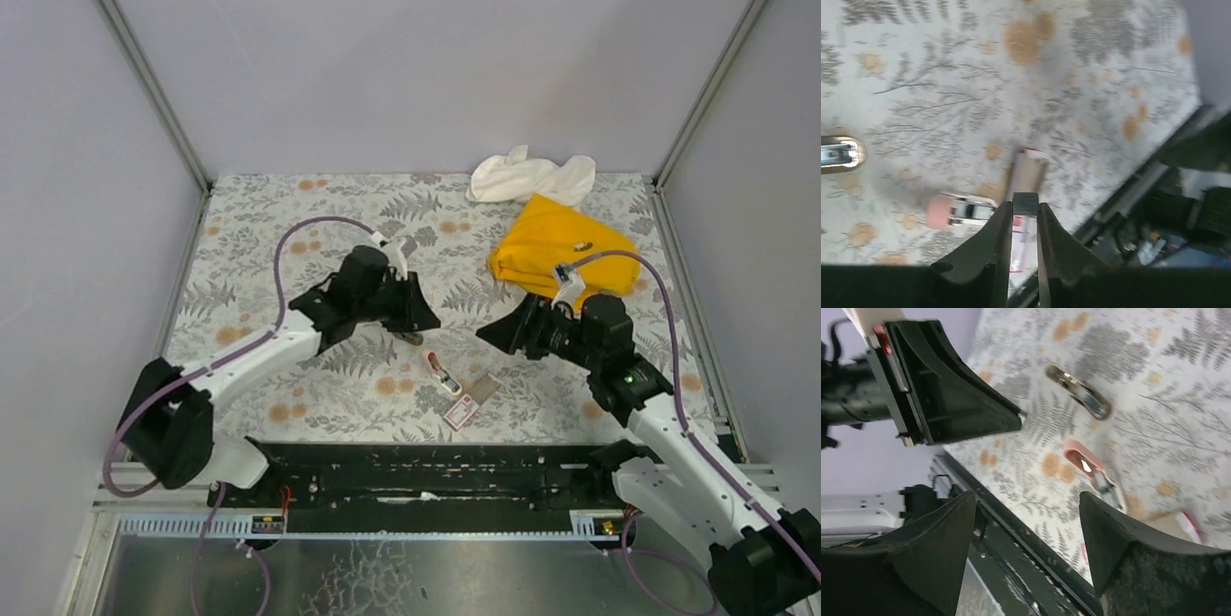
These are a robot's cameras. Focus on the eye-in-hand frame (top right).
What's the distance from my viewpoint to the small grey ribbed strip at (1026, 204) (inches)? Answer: Roughly 5.8 inches
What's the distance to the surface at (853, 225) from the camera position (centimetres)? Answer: Roughly 23.9 centimetres
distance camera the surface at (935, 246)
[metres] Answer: Roughly 0.282 metres
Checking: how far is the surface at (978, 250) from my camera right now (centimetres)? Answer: Roughly 8.5 centimetres
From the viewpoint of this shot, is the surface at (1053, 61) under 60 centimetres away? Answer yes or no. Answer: Yes
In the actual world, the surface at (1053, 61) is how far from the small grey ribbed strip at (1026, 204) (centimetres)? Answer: Roughly 25.1 centimetres
